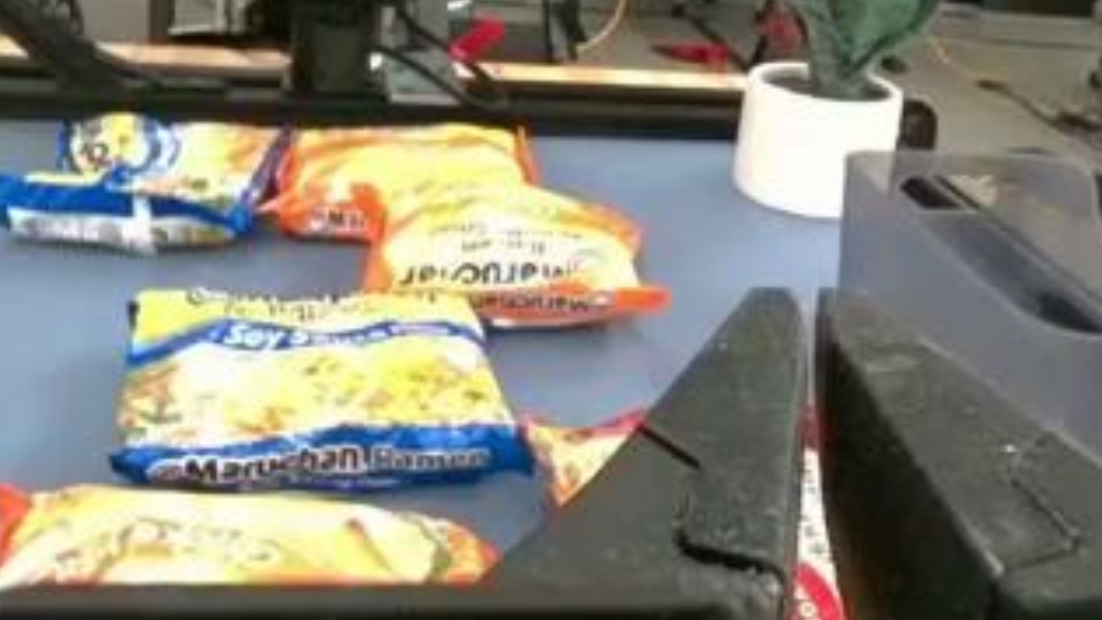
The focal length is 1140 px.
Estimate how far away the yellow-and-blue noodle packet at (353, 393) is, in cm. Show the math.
True size: about 12.2 cm
Opposite edges: (125, 389), (503, 396)
Size in pixels = sqrt((503 - 125)^2 + (396 - 389)^2) = 378 px
Distance = focal length * true size / size in pixels = 1140 * 12.2 / 378 = 36.8 cm
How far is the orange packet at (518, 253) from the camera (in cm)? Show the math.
True size: about 11.2 cm
Opposite edges: (372, 253), (634, 253)
Size in pixels = 634 - 372 = 262 px
Distance = focal length * true size / size in pixels = 1140 * 11.2 / 262 = 48.7 cm
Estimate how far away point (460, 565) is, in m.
0.307
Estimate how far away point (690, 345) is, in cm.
49.5
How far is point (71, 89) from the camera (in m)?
0.678
